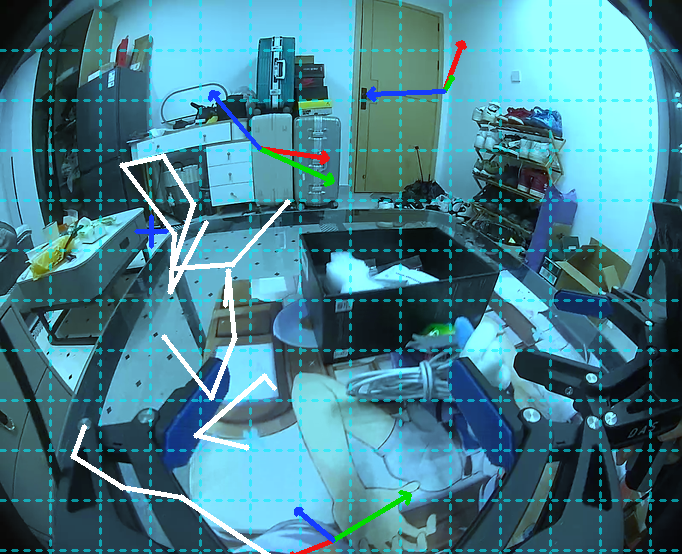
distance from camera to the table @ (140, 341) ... 23.0 cm
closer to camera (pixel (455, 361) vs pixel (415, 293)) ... Pixel (455, 361)
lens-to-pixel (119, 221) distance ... 83.3 cm
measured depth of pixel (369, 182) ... 241.8 cm
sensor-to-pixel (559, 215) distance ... 100.4 cm
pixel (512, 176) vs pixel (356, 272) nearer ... Pixel (356, 272)
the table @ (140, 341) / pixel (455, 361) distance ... 30.6 cm
